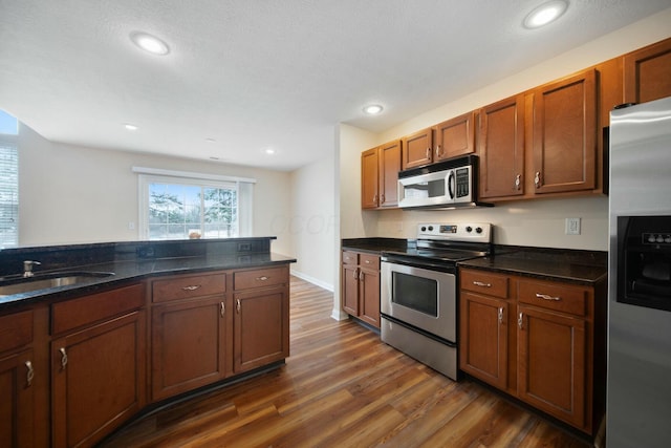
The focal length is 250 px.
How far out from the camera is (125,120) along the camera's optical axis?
3004mm

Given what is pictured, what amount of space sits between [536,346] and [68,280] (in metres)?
2.96

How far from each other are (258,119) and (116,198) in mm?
3177

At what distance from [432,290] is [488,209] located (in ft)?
3.19

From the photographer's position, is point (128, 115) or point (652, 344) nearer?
point (652, 344)

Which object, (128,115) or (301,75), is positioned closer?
(301,75)

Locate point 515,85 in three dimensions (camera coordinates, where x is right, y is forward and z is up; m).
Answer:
(1.55, 2.15, 1.19)

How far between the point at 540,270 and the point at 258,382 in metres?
2.14

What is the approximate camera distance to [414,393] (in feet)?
5.84

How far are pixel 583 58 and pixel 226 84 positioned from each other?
281cm

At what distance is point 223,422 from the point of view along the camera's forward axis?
152cm

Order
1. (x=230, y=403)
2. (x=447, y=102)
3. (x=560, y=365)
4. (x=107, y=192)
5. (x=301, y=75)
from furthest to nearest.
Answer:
(x=107, y=192)
(x=447, y=102)
(x=301, y=75)
(x=230, y=403)
(x=560, y=365)

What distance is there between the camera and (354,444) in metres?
1.37

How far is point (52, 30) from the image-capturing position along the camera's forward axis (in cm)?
159

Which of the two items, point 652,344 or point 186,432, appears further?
point 186,432

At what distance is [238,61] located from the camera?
1.92m

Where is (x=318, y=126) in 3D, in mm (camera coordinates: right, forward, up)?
(-225, 3242, 1269)

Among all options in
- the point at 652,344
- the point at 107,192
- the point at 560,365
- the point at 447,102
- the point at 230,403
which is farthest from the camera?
the point at 107,192

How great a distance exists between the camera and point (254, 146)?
4031 mm

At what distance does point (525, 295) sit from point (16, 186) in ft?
19.9

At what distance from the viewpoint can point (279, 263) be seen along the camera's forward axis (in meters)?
2.01

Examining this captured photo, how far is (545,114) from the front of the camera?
1.76 m

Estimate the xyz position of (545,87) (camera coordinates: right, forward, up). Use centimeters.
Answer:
(148, 176, 96)
